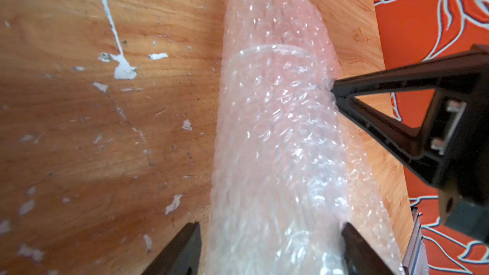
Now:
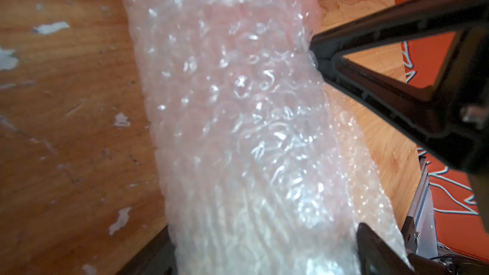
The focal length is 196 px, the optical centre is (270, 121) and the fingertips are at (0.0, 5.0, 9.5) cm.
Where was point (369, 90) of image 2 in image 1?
[372, 123]
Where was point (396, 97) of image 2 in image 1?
[391, 130]
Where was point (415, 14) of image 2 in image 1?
[400, 76]
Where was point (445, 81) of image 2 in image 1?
[424, 123]
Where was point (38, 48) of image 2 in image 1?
[148, 68]
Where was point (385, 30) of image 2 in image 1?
[382, 83]
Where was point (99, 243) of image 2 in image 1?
[157, 219]
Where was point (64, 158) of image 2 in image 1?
[148, 146]
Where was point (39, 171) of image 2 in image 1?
[133, 152]
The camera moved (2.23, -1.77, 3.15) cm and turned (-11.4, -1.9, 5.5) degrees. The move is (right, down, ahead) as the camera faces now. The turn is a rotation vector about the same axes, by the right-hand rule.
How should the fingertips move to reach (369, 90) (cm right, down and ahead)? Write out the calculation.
In image 1: (372, 123)
Lens distortion: small, but non-square pixels can throw off triangulation
Depth ≈ 10.3 cm
Right of the camera = (x − centre x) × depth / focal length = (369 − 270) × 10.3 / 196 = 5.2 cm
Down from the camera = (y − centre y) × depth / focal length = (90 − 121) × 10.3 / 196 = -1.6 cm
From the fingertips = (right, down, depth) − fingertips = (5.2, -1.6, 10.3) − (0.0, 5.0, 9.5) = (5.2, -6.6, 0.8) cm
Is that point where the fingertips would close? no
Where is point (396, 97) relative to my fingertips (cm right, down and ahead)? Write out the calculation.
In image 1: (391, 130)
Lens distortion: small, but non-square pixels can throw off triangulation
Depth ≈ 10.1 cm
Right of the camera = (x − centre x) × depth / focal length = (396 − 270) × 10.1 / 196 = 6.5 cm
Down from the camera = (y − centre y) × depth / focal length = (97 − 121) × 10.1 / 196 = -1.2 cm
From the fingertips = (right, down, depth) − fingertips = (6.5, -1.2, 10.1) − (0.0, 5.0, 9.5) = (6.5, -6.2, 0.6) cm
Is that point where the fingertips would close? no
